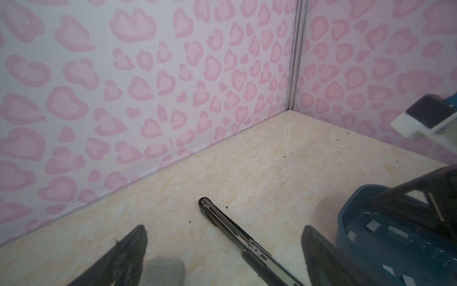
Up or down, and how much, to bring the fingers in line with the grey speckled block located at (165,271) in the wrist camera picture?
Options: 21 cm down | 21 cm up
21 cm down
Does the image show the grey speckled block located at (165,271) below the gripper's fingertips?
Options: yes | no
yes
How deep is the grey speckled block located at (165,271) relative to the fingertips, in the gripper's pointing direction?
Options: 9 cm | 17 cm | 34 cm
9 cm
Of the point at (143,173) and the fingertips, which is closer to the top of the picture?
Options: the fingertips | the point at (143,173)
the point at (143,173)
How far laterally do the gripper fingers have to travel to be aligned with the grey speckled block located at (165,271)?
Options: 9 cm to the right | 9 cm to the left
9 cm to the left
